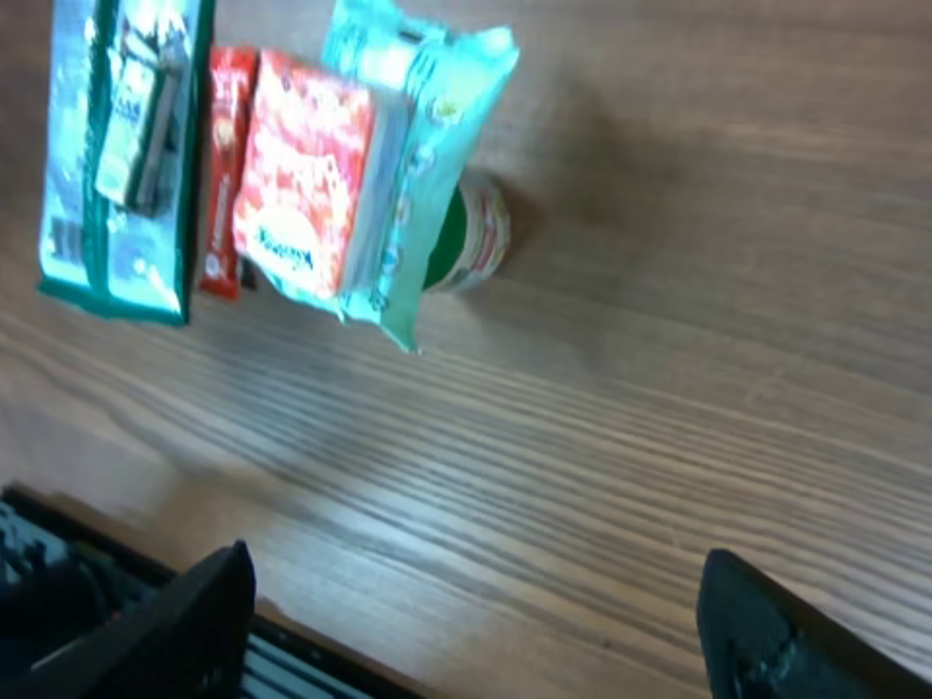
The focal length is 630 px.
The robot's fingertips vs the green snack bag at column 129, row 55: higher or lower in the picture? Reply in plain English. In the picture, the robot's fingertips appear lower than the green snack bag at column 129, row 55.
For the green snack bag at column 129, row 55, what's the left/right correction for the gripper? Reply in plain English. About 0.208 m to the left, I think.
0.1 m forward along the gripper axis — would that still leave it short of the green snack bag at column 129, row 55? yes
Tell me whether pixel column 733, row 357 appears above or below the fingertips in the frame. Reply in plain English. In the frame, pixel column 733, row 357 is above the fingertips.
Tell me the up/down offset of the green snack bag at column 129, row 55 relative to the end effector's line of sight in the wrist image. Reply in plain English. Should be 0.076 m up.
